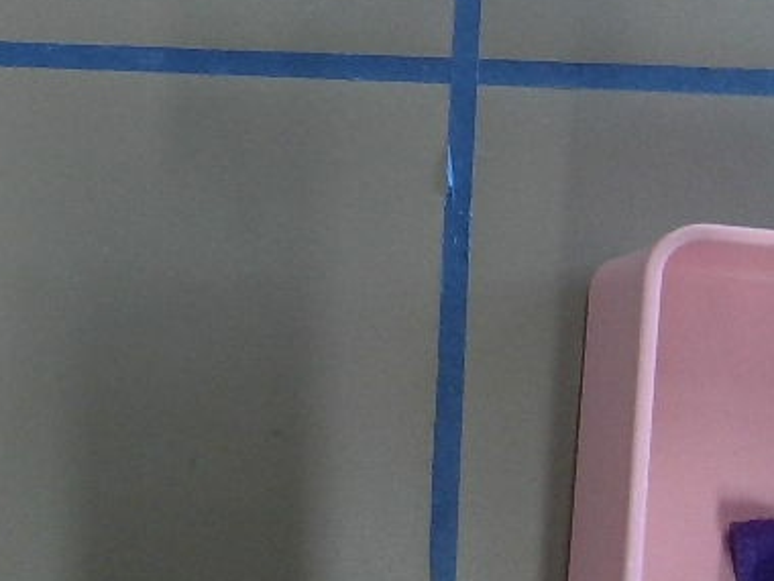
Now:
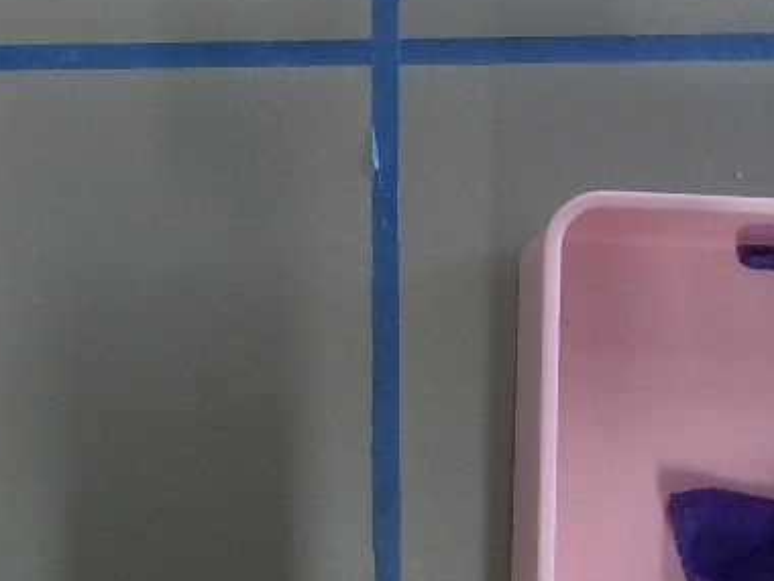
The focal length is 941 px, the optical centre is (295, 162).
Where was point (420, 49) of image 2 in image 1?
[500, 70]
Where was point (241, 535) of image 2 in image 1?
[300, 542]
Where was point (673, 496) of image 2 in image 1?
[733, 525]
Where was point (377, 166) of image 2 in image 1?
[451, 183]
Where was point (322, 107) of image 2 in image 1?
[400, 122]
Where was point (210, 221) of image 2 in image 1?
[283, 229]
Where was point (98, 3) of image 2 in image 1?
[182, 8]
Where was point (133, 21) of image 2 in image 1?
[215, 28]
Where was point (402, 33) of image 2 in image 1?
[482, 53]
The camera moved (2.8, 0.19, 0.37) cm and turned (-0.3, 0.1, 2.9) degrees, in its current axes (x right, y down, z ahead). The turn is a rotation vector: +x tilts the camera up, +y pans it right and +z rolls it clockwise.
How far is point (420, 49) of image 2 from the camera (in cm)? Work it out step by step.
In image 1: (500, 70)
Lens distortion: small
With the camera's turn undone = (500, 70) rotated by (0.3, -0.1, -2.9) degrees = (493, 55)
Parallax in x = 493 - 420 = 73 px
Pixels from centre = 493 - 295 = 198 px
Depth = (focal length * move right - pixels from centre * move ahead) / parallax = (941 * 2.8 - 198 * 0.37) / 73 = (2634.8 - 73.26) / 73 = 2561.54 / 73 = 35.1 cm
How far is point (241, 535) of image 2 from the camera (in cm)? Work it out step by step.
In image 1: (300, 542)
Lens distortion: small
With the camera's turn undone = (300, 542) rotated by (0.3, -0.1, -2.9) degrees = (317, 536)
Parallax in x = 317 - 241 = 76 px
Pixels from centre = 317 - 295 = 22 px
Depth = (focal length * move right - pixels from centre * move ahead) / parallax = (941 * 2.8 - 22 * 0.37) / 76 = (2634.8 - 8.14) / 76 = 2626.66 / 76 = 34.6 cm
